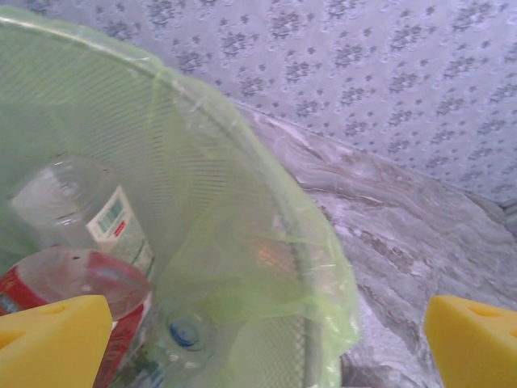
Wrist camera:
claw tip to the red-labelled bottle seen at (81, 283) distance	12.9 cm.
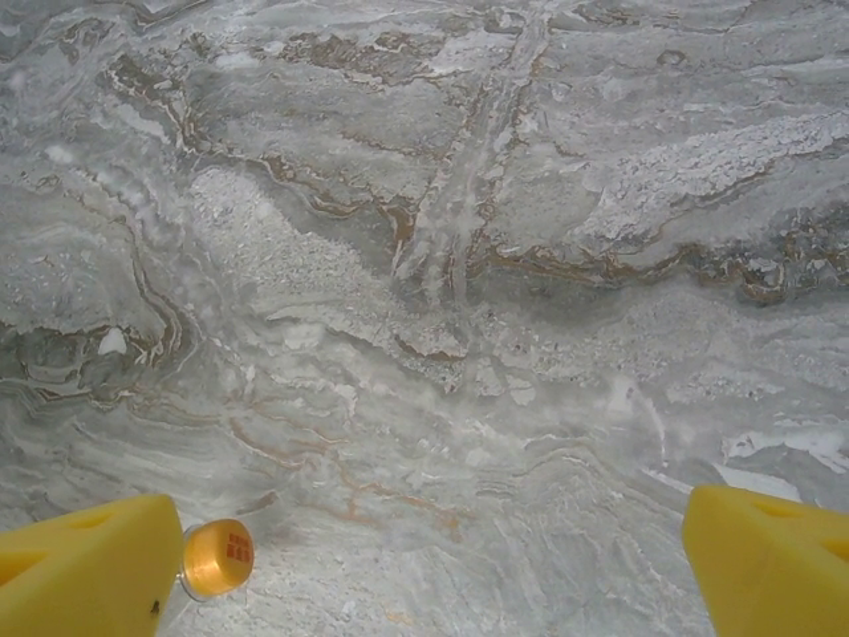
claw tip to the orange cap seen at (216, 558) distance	16.6 cm.
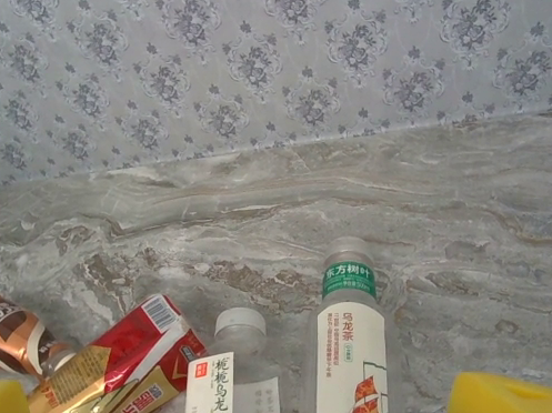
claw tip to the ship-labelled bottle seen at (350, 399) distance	17.7 cm.
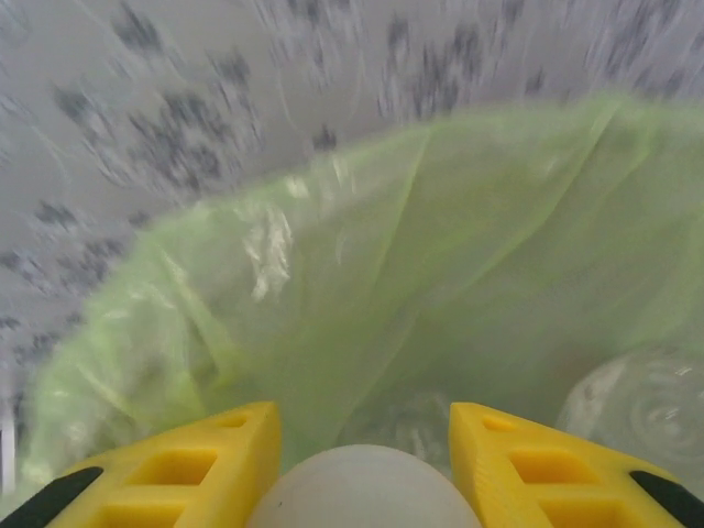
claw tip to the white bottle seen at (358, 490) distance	2.2 cm.
